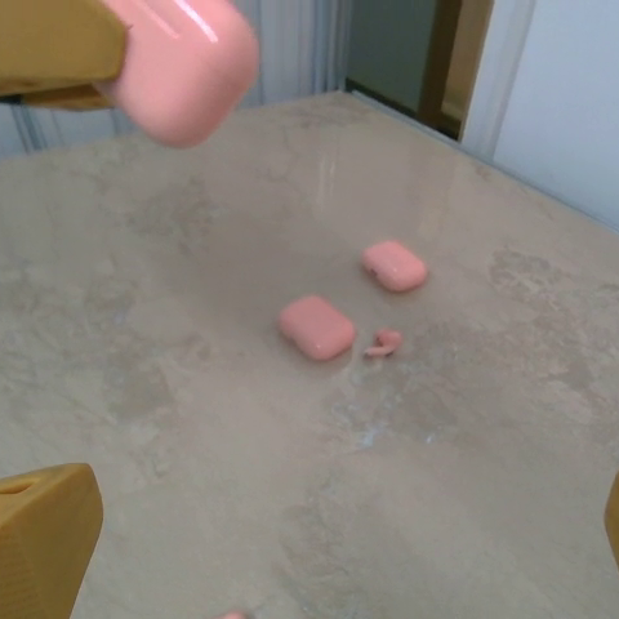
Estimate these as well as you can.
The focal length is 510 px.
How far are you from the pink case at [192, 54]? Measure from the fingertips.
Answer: It's 4.6 inches.
